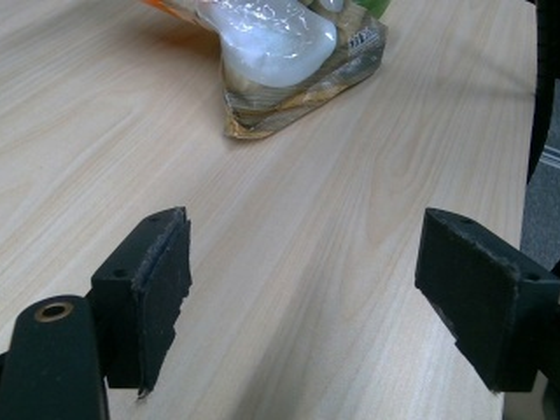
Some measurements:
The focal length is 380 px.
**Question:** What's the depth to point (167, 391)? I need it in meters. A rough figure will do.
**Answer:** About 0.14m

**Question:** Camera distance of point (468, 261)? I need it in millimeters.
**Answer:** About 83mm

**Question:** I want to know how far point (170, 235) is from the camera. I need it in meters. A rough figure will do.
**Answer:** About 0.09m

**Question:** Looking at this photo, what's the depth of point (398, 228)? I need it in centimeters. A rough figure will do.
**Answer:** About 20cm

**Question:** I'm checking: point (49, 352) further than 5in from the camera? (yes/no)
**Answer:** No

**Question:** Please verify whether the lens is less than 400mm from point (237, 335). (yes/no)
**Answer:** Yes

